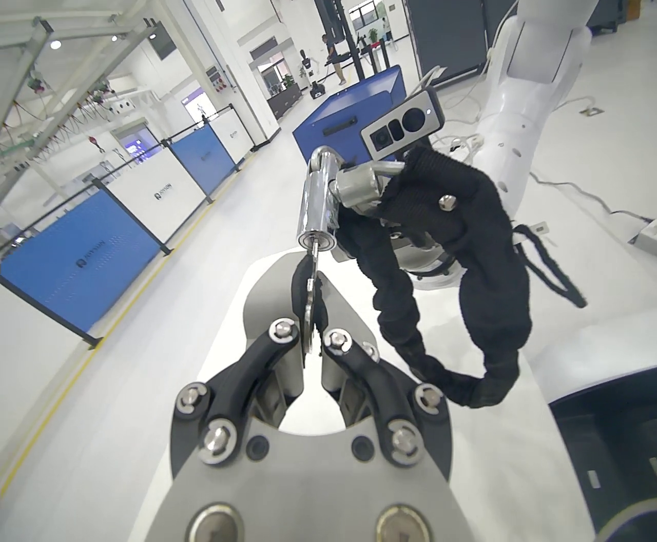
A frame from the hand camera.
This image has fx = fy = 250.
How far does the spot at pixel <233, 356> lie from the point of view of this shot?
0.54 meters

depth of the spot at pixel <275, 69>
5.81 meters

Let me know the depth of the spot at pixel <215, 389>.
0.08 meters

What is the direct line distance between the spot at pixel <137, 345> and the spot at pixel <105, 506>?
1.16 meters

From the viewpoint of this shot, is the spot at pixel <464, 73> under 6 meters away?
Yes

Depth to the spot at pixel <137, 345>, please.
1.99 meters

